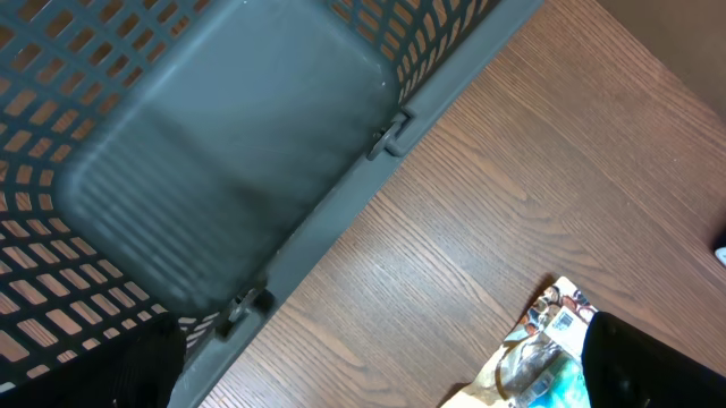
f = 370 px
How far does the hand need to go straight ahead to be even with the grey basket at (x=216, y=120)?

325 mm

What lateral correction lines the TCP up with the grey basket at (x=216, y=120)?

161 mm left

